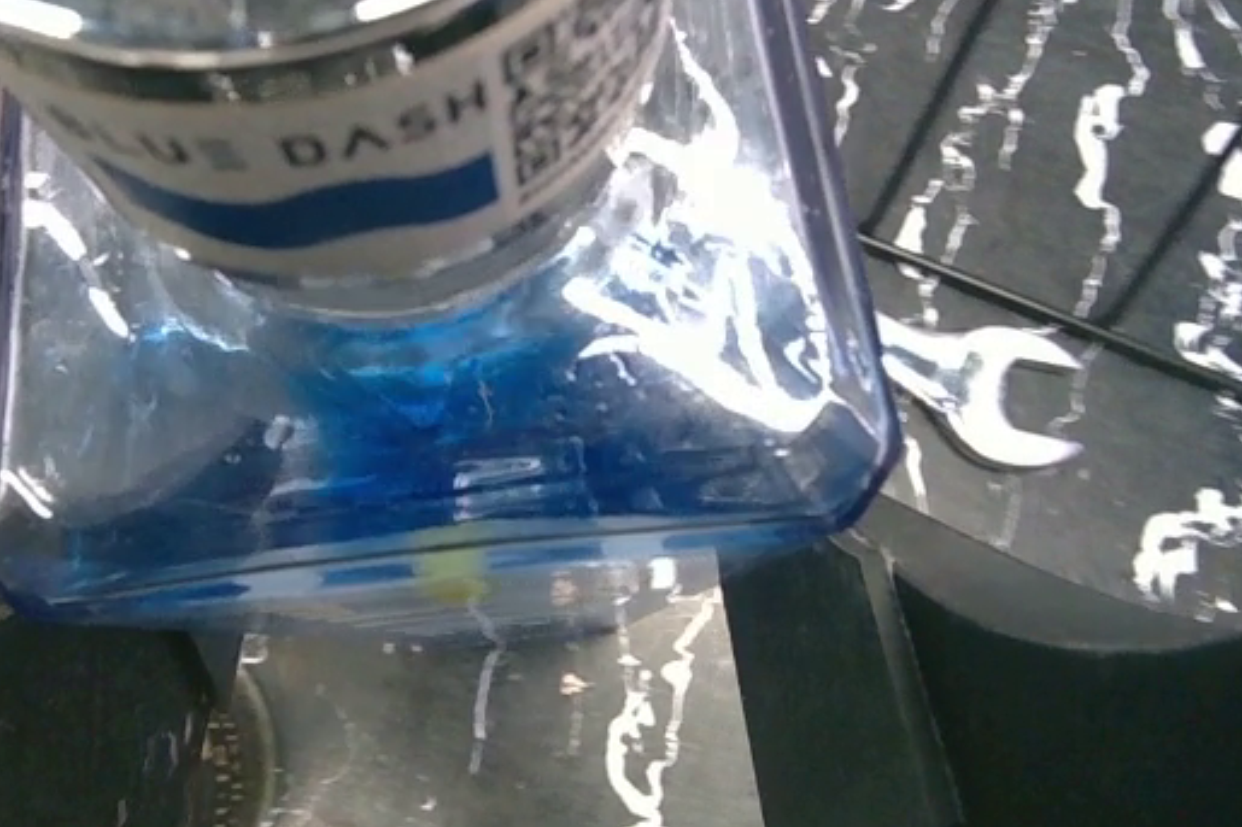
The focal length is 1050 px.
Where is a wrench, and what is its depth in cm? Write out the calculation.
Location: (951, 367)
Edges: (972, 456), (985, 329)
Size in pixels = sqrt((985 - 972)**2 + (456 - 329)**2) = 128 px
Actual size ~ 4.3 cm
Distance = focal length * actual size / size in pixels = 1050 * 4.3 / 128 = 35.3 cm
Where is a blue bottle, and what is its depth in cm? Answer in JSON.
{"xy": [428, 345], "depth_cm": 7.7}
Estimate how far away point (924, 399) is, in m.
0.341
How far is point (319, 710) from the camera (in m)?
0.314
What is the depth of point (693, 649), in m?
0.319
